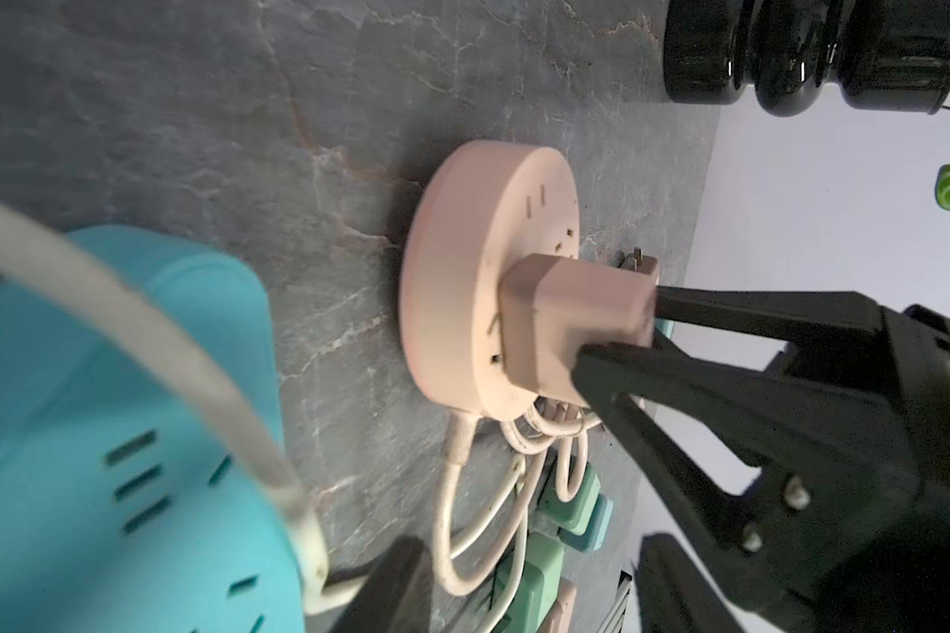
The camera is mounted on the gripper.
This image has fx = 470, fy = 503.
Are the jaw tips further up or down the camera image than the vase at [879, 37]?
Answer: down
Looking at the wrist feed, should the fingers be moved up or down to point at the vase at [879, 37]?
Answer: up
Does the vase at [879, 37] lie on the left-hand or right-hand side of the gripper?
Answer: right
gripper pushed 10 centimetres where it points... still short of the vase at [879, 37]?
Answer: yep
